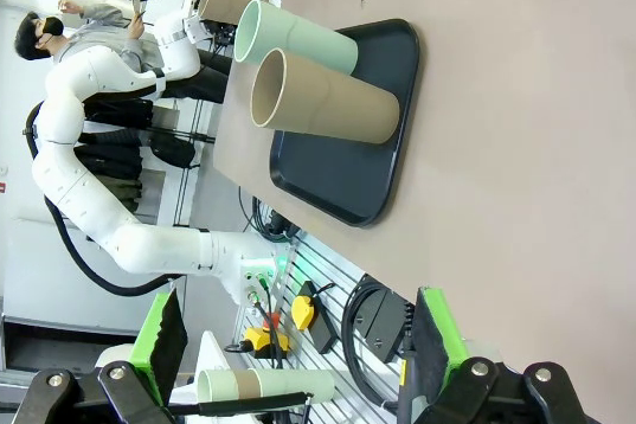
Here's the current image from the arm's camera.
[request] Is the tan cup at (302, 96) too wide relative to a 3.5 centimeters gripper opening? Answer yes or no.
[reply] yes
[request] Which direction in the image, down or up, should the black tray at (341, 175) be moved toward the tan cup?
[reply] up
